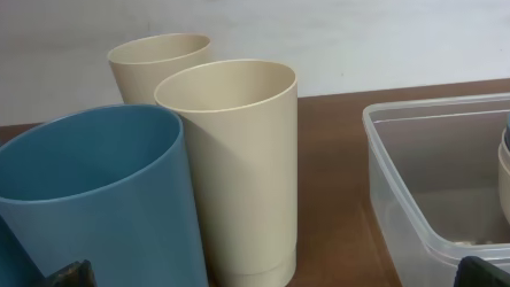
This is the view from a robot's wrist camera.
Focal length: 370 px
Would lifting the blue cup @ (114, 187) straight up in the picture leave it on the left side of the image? Yes.
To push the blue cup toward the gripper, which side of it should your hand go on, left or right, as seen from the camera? Left.
